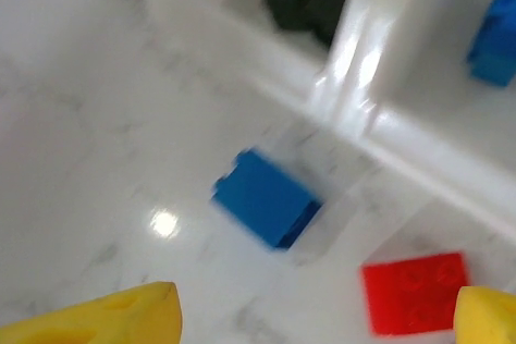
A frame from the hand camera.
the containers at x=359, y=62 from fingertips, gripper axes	Right: 1.6 cm, up: 2.9 cm, forward: 10.1 cm
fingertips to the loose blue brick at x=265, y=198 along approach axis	9.7 cm
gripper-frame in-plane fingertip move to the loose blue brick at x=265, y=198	Left: 2.5 cm, down: 3.4 cm
